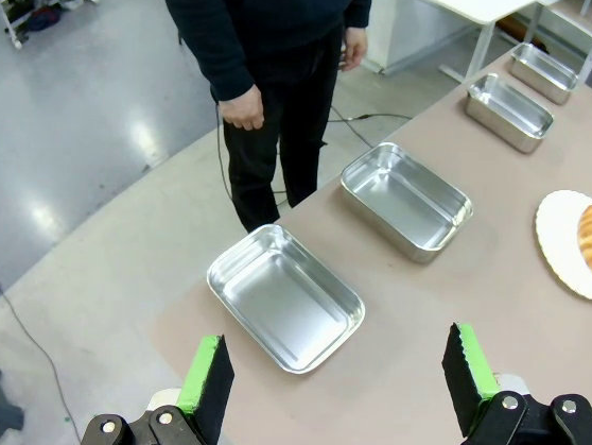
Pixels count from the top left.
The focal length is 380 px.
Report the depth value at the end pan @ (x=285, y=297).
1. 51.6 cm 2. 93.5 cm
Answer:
1
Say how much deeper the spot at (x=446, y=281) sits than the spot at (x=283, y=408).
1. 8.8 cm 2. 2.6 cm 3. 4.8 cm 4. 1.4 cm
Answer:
1
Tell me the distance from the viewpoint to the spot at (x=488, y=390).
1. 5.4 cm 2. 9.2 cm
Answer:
2
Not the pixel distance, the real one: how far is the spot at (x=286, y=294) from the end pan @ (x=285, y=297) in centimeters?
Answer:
0.5 cm
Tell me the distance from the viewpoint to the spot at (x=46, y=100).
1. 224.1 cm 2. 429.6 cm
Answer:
1
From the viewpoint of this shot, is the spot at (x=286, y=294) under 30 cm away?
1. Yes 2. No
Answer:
2
